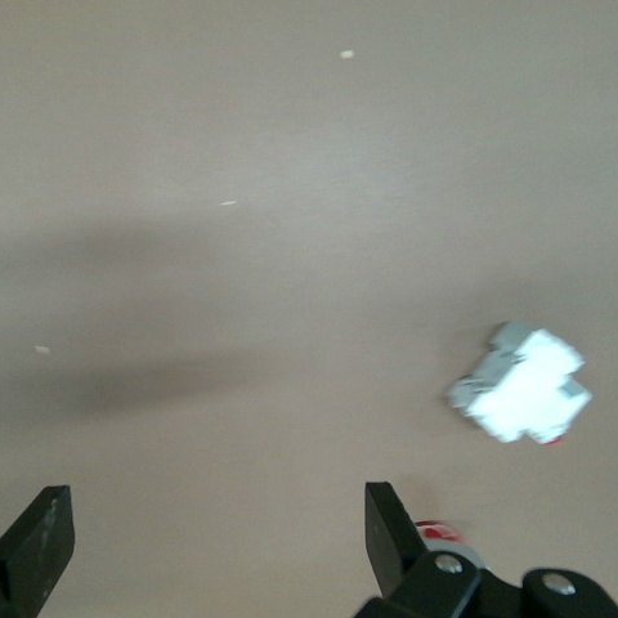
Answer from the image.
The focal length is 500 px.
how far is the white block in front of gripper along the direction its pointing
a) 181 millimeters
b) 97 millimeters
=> a
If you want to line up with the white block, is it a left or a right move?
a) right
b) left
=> a
